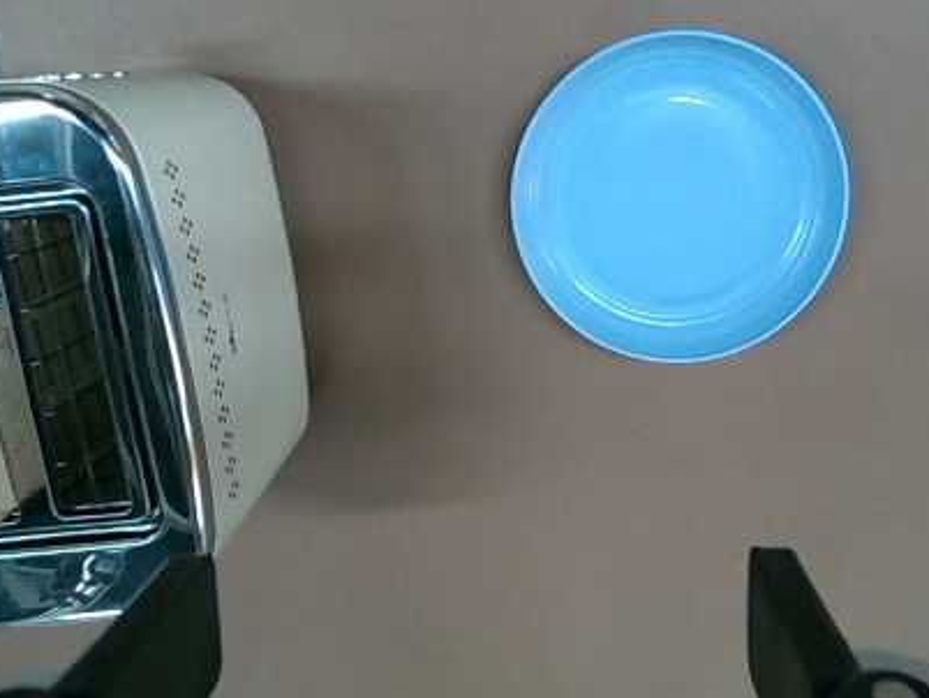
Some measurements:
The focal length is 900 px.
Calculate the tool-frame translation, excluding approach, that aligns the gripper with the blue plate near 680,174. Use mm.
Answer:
Right by 90 mm; up by 62 mm.
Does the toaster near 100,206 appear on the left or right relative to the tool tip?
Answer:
Left.
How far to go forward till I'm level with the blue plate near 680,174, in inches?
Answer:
15 in.
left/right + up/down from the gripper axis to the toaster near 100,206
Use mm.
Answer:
Left by 177 mm; up by 53 mm.
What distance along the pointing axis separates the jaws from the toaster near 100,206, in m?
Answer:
0.21 m.
